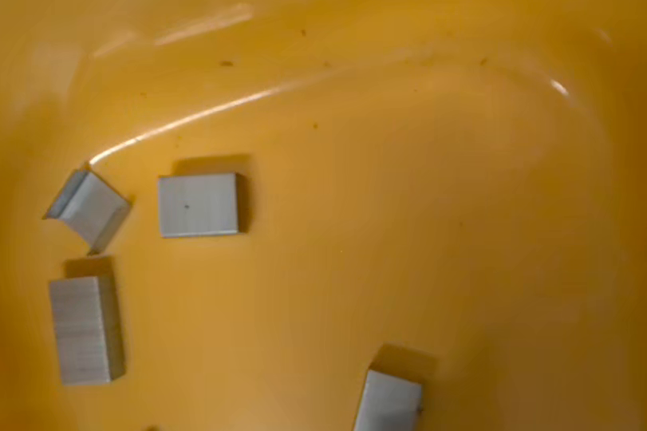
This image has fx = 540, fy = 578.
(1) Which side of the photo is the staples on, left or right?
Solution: left
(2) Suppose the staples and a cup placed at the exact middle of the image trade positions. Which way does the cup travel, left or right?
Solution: left
